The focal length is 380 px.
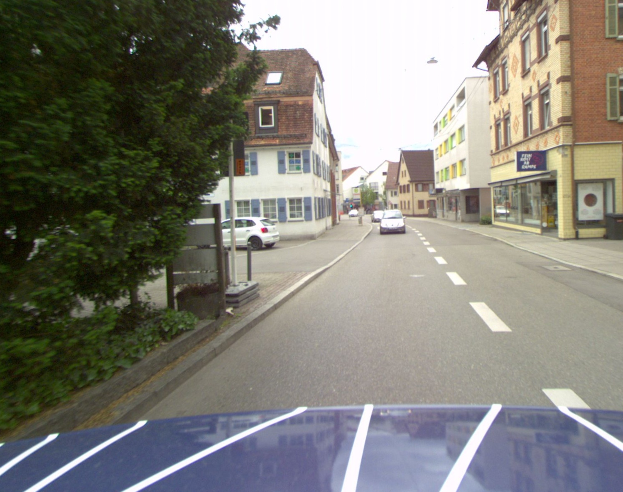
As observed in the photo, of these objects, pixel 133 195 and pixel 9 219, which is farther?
pixel 133 195

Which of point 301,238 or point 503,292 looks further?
point 301,238

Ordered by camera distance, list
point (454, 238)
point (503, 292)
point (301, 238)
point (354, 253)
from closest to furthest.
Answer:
point (503, 292) < point (354, 253) < point (454, 238) < point (301, 238)

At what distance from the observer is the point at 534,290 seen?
7251 mm

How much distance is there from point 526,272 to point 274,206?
1566cm

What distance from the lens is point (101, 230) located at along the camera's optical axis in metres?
2.95

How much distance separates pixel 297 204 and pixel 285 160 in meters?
2.59

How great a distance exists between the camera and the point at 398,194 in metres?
70.6

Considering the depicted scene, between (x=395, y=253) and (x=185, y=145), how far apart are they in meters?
12.2

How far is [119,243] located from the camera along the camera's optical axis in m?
3.26

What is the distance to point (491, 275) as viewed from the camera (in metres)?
9.10

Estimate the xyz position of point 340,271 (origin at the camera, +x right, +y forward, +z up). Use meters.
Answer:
(0.94, 10.95, -0.73)

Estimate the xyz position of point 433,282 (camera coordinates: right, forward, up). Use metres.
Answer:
(2.96, 8.69, -0.86)

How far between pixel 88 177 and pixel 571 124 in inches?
648

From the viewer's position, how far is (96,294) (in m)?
2.82

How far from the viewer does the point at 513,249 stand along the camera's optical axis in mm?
14066

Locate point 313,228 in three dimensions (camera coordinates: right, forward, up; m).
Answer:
(0.36, 21.91, 1.03)

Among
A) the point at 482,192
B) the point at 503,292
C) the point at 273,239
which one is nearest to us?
the point at 503,292

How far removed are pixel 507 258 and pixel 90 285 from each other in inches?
479

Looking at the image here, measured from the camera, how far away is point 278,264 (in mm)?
13012

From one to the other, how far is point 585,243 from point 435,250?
602cm

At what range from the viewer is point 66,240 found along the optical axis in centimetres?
284

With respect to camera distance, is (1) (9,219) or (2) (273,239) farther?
(2) (273,239)
